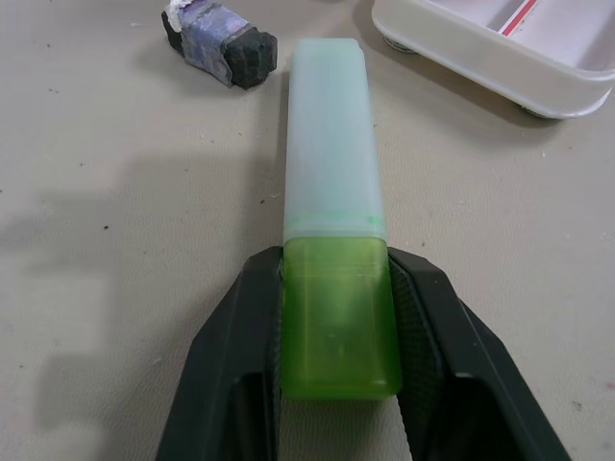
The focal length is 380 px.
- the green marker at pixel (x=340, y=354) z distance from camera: 0.08 metres
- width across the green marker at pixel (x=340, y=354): 0.03 metres
